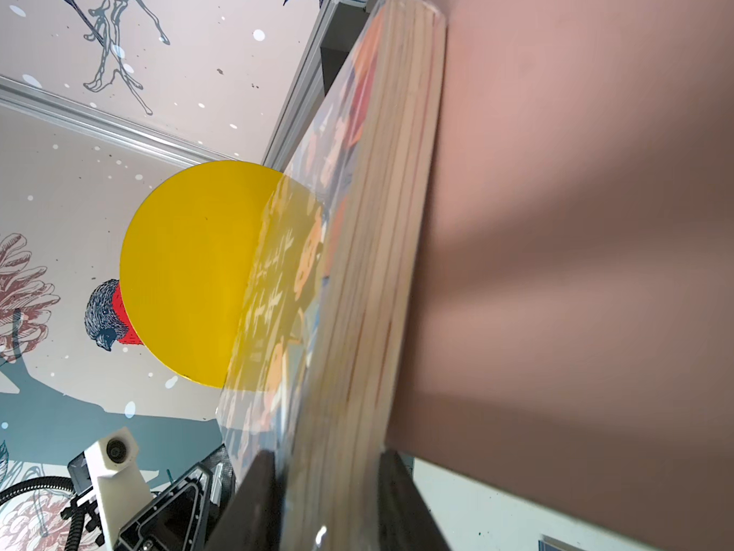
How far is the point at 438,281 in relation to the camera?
0.355ft

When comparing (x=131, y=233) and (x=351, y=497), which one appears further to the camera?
(x=131, y=233)

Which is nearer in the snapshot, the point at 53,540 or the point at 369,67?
the point at 369,67

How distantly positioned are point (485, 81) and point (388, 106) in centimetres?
2.7

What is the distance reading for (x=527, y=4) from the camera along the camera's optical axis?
0.093 m

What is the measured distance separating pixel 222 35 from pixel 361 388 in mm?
526

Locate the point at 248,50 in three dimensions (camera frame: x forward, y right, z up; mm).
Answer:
(477, -165, 292)

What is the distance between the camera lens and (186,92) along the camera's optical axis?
558 mm

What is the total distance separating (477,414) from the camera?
88 millimetres

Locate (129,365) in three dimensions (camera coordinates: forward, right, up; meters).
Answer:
(0.616, -0.429, -0.153)

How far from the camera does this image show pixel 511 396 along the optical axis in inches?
3.21

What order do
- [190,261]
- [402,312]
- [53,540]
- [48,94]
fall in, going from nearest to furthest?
[402,312], [190,261], [53,540], [48,94]

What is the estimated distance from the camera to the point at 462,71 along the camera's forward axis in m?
0.117

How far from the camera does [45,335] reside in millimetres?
566

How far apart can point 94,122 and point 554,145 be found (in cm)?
80.8

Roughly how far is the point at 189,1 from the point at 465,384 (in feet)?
1.741

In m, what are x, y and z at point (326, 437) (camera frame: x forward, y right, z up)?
(0.088, -0.010, -0.036)

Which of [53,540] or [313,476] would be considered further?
[53,540]

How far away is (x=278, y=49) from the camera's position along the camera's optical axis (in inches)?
18.54

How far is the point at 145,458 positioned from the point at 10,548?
0.204 meters

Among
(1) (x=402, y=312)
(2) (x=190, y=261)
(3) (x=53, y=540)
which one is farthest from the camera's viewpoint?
(3) (x=53, y=540)

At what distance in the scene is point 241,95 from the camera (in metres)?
0.554
